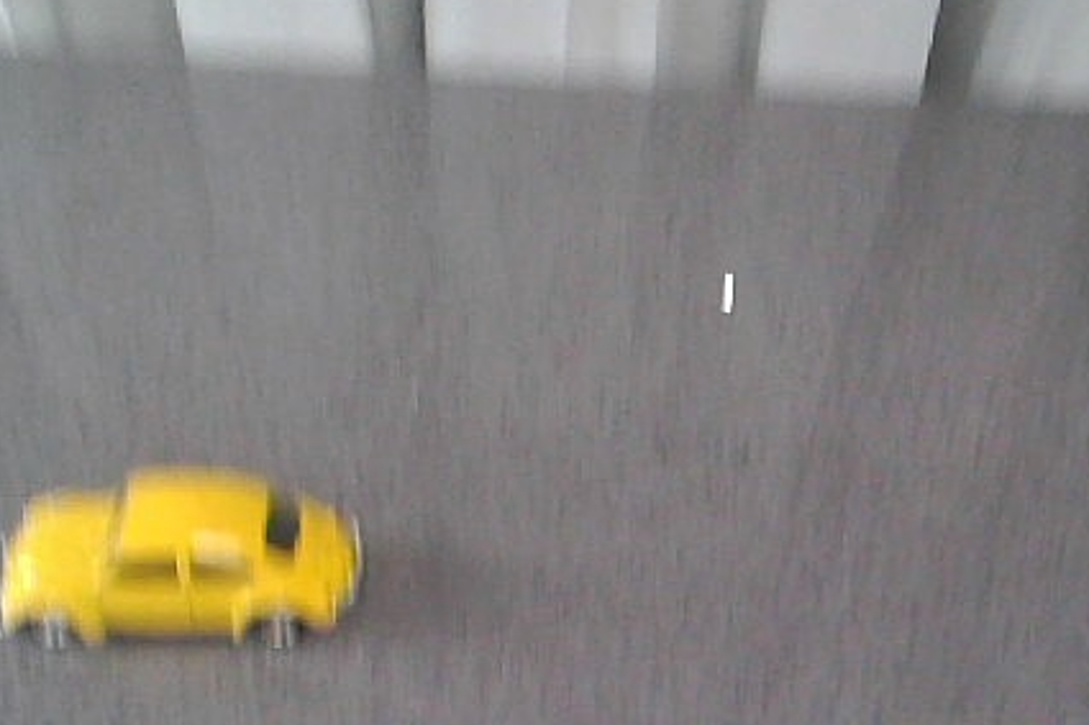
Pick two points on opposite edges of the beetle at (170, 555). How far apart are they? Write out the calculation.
Actual size ≈ 11.0 cm
Opposite edges: (4, 554), (362, 558)
Apparent size = sqrt((362 - 4)^2 + (558 - 554)^2) = 358 px
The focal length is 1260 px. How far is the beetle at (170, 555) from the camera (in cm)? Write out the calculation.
Depth = focal length * actual size / apparent size = 1260 * 11.0 / 358 = 38.7 cm
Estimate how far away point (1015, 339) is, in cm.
55.8
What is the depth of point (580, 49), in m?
0.685
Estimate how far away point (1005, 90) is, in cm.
72.0
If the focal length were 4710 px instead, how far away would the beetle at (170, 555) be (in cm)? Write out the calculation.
Depth = focal length * actual size / apparent size = 4710 * 11.0 / 358 = 144.7 cm
